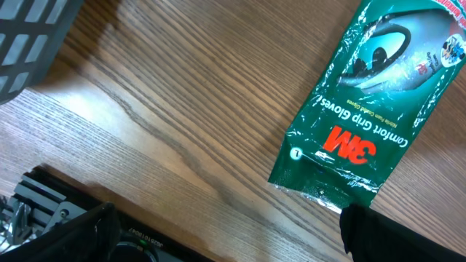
Operator: Quick check: fingertips to the glossy green glove packet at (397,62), along the approach axis, how far? Answer in cm.
Robot: 17.2
Operator: Before grasping the glossy green glove packet, what lateral and vertical alignment move is needed? Answer in cm. Count right and up as positive.
Robot: 16.5, 3.2
